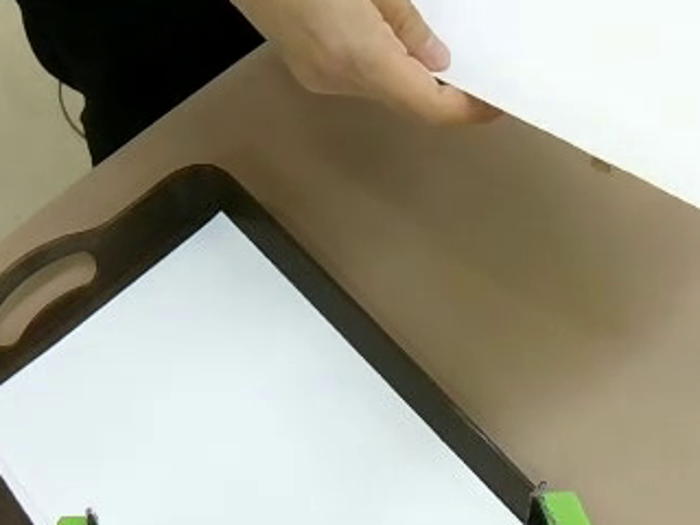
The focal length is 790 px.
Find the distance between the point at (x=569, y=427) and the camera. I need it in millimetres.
494 millimetres
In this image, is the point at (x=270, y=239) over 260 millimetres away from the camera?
Yes
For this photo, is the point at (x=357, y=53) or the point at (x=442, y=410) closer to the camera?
The point at (x=357, y=53)
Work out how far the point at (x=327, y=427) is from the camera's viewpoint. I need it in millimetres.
475 millimetres
